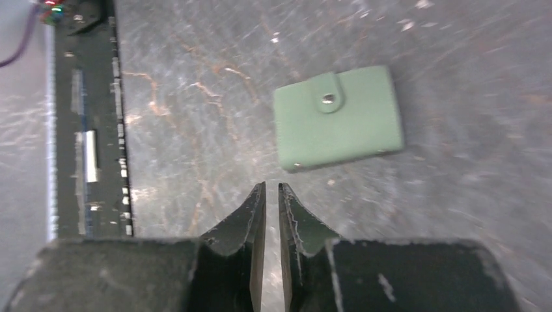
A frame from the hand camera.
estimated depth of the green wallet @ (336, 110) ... 25 centimeters
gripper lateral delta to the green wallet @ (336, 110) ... right by 6 centimeters
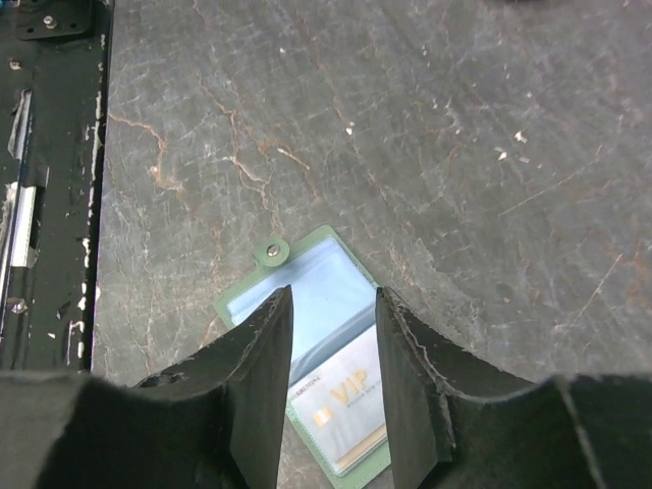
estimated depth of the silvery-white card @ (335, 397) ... 29 centimeters
